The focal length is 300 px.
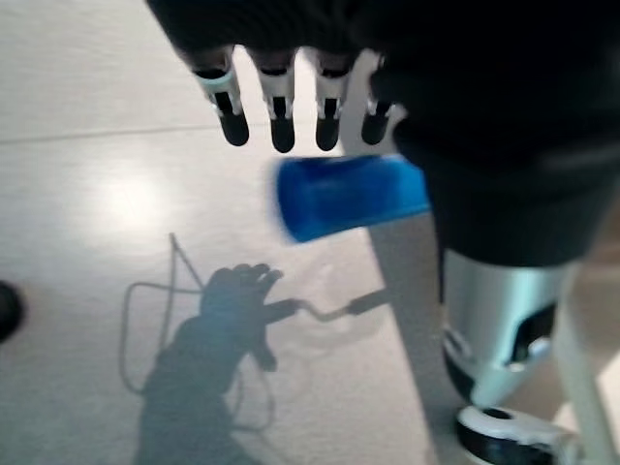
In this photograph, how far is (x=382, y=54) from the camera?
2.57 inches

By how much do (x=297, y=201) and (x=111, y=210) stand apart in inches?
12.08

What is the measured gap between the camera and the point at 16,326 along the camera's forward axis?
0.288 meters

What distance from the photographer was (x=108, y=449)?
29.8 centimetres

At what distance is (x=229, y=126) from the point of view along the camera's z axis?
6.67 inches

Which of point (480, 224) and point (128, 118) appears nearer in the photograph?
point (480, 224)

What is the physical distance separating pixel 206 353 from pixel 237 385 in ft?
0.175

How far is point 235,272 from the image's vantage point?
15.00 inches

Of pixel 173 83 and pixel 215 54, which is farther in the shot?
pixel 173 83

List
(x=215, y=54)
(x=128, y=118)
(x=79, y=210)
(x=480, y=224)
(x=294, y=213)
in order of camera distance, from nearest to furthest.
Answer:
(x=480, y=224), (x=215, y=54), (x=294, y=213), (x=79, y=210), (x=128, y=118)

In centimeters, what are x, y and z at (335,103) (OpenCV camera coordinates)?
(1.0, -7.1, 15.3)

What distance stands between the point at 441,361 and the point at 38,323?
51.1 cm

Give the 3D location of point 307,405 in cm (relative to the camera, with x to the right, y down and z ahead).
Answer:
(-1.1, 20.5, 38.6)

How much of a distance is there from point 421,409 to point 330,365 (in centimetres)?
16.5

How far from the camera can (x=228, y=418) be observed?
34.8 centimetres

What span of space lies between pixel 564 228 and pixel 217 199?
37.9cm

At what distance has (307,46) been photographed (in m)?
0.081

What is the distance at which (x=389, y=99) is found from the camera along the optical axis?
0.226 feet

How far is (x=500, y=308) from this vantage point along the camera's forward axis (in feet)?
0.231

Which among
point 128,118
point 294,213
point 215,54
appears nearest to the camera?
point 215,54

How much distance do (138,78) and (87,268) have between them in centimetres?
23.9

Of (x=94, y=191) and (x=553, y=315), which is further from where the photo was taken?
(x=94, y=191)

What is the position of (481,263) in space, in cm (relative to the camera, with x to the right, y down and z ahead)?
(3.6, 0.4, 6.7)
